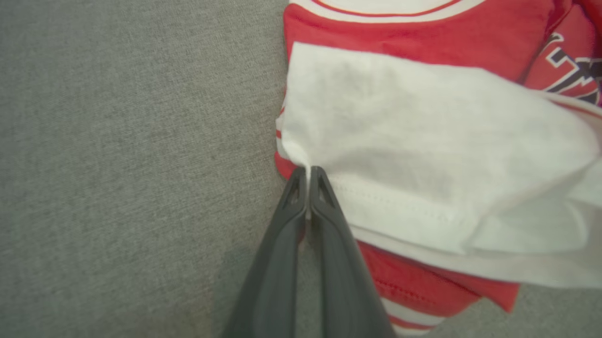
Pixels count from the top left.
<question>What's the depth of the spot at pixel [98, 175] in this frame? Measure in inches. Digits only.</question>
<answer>4.0</answer>
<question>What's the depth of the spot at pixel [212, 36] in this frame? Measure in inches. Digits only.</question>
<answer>5.4</answer>
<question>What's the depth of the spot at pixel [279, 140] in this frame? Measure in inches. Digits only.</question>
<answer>4.2</answer>
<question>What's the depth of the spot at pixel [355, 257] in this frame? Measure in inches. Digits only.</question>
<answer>2.5</answer>
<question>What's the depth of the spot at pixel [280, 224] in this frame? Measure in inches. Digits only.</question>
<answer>2.8</answer>
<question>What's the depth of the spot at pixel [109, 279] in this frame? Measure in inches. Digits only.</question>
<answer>3.5</answer>
